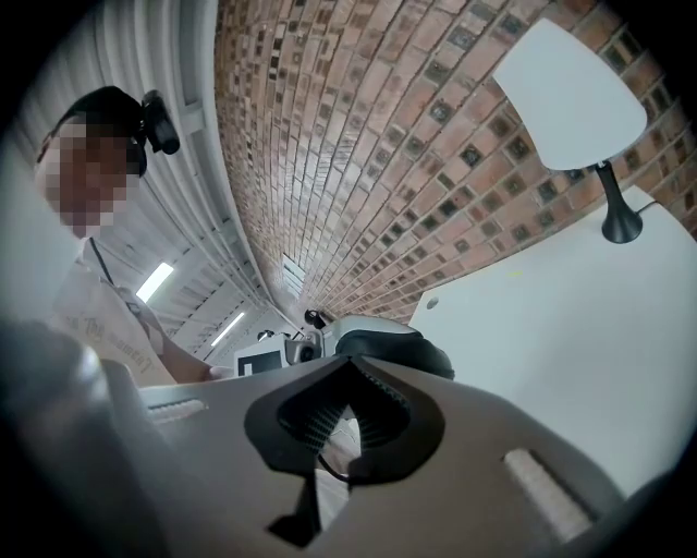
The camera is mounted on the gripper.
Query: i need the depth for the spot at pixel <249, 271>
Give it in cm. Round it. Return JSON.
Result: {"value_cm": 337}
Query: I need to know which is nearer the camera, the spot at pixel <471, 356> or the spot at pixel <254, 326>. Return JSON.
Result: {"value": "spot at pixel <471, 356>"}
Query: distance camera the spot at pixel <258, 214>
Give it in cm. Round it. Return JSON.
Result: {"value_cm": 120}
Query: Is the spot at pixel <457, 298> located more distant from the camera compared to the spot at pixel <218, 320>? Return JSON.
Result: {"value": false}
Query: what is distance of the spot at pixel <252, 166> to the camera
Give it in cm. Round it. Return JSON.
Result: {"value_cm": 80}
